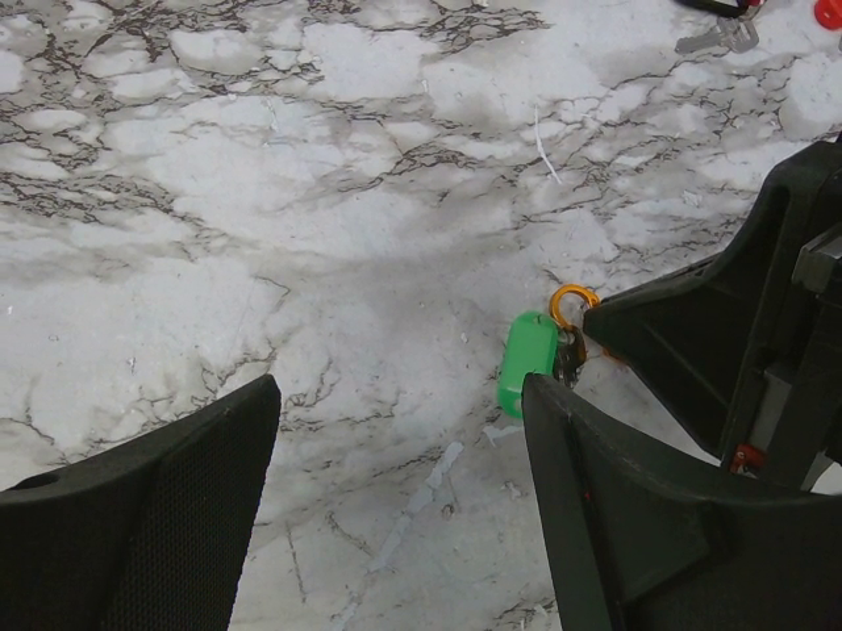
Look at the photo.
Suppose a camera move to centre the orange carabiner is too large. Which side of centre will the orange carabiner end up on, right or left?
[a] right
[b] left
b
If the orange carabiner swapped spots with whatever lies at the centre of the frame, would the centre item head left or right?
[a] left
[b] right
b
